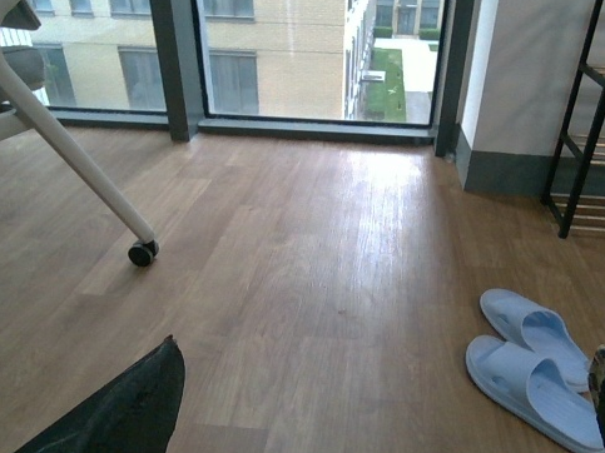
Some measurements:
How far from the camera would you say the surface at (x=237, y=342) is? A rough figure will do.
32 inches
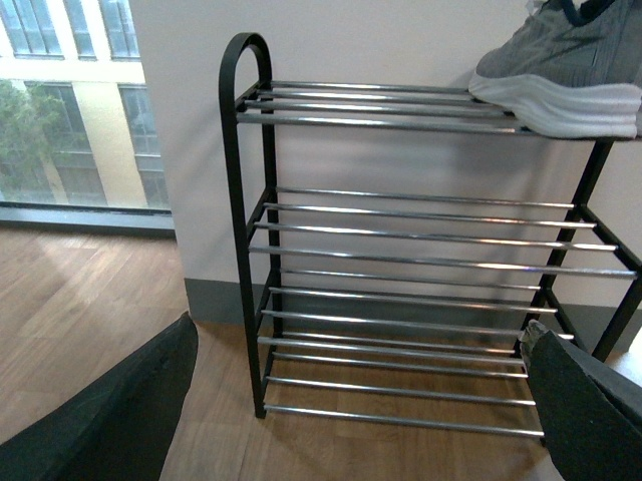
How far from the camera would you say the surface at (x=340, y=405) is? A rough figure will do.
27 inches
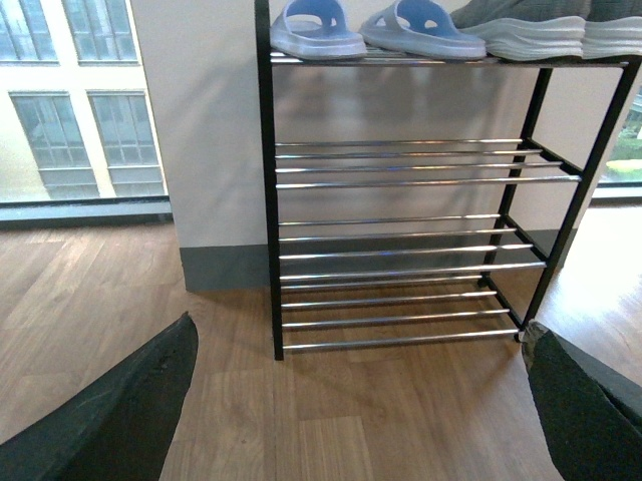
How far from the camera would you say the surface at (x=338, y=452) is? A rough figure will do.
24 inches
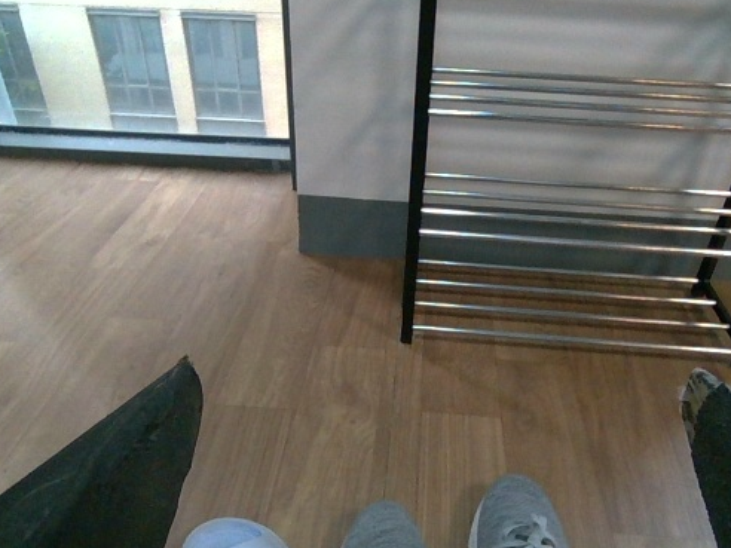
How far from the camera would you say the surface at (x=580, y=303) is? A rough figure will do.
38 inches
